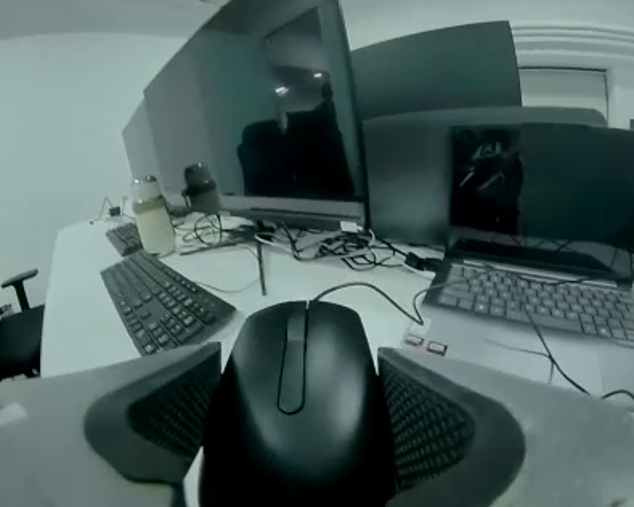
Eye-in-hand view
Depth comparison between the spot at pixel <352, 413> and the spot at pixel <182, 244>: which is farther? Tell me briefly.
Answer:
The more distant is the spot at pixel <182, 244>.
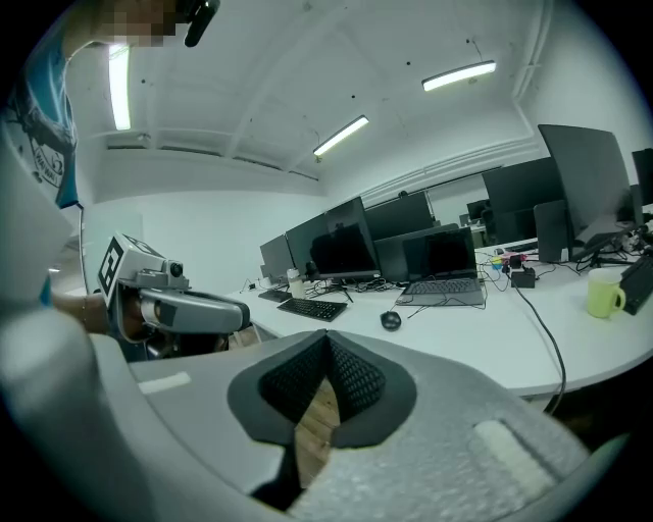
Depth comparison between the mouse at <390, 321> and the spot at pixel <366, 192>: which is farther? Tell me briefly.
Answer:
The more distant is the spot at pixel <366, 192>.
